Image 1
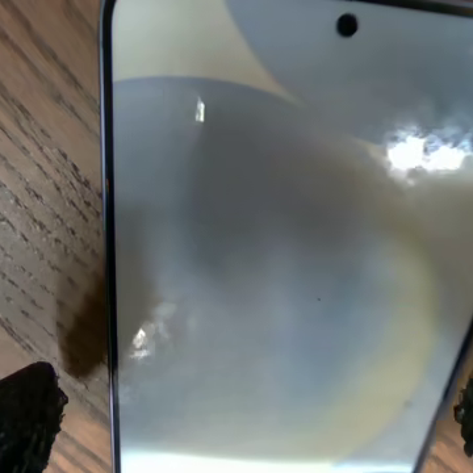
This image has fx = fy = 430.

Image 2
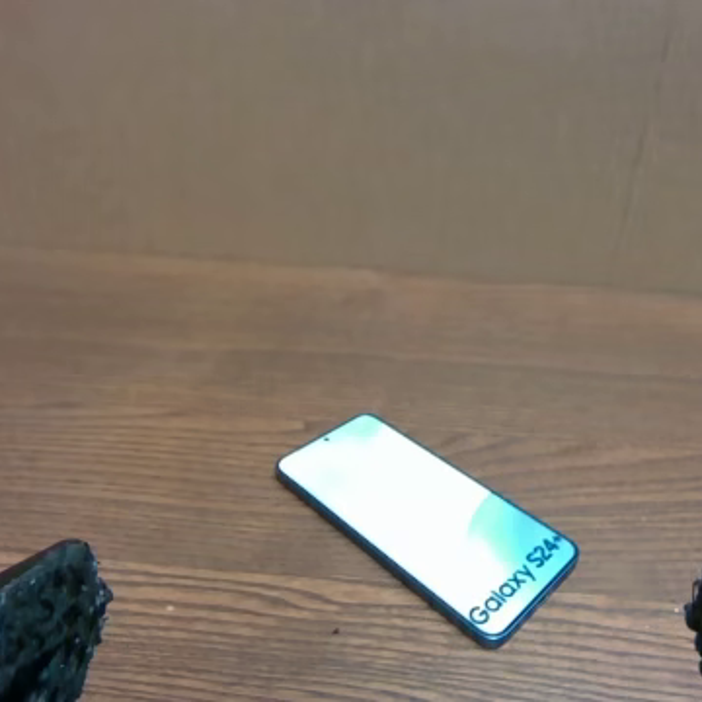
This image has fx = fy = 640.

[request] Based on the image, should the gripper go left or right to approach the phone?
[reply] right
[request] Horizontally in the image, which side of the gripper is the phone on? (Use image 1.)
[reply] right
